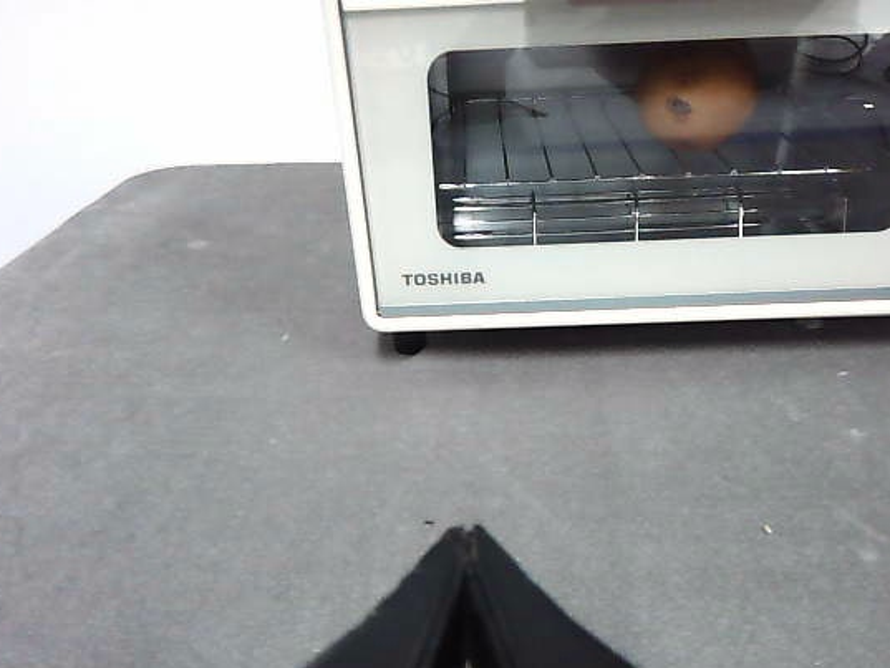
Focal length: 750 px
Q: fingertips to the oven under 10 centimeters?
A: Nope.
